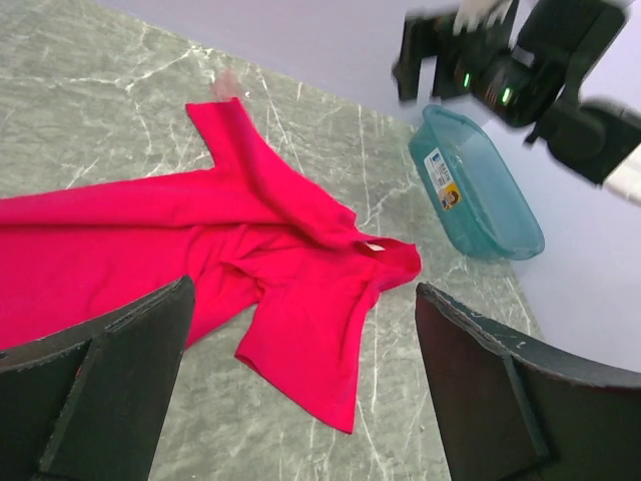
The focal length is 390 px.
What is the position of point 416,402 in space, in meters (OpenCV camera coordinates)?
(0.130, 0.214, 0.524)

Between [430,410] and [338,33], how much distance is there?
0.63 meters

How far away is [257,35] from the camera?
0.66 m

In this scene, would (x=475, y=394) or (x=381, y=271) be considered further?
(x=381, y=271)

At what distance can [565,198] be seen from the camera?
2.684 ft

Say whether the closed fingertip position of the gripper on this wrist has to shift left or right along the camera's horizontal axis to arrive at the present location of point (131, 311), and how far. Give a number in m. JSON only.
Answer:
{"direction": "left", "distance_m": 0.046}

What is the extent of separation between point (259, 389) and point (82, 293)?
0.653 feet

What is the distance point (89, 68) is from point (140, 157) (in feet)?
0.47

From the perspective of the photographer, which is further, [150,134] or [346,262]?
[346,262]

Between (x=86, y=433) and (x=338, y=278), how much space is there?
47.1cm

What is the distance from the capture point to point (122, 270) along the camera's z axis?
39.6 centimetres

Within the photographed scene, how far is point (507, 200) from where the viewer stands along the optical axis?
2.946 feet

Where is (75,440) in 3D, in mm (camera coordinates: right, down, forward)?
(-49, 40, 78)

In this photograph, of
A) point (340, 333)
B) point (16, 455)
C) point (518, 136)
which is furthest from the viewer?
point (518, 136)

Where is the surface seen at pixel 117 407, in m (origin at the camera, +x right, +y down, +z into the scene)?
(-0.049, 0.040, 0.094)

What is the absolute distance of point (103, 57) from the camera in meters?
0.52

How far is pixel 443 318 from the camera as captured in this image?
11.5 cm

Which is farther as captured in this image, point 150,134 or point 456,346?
point 150,134

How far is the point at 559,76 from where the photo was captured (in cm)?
34.3

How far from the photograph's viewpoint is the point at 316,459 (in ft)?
1.35

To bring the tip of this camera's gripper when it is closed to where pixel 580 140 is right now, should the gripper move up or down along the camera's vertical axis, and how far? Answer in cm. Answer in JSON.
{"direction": "up", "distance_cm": 10.6}

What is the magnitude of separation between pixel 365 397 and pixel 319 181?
334 millimetres

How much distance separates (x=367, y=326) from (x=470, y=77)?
331 millimetres

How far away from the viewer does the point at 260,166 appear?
0.54 meters

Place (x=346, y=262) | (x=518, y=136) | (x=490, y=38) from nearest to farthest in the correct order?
(x=490, y=38), (x=346, y=262), (x=518, y=136)

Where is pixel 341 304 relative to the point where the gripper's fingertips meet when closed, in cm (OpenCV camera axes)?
(3.5, 6.3, 37.2)

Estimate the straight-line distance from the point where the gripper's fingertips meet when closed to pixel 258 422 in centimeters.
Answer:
30.3
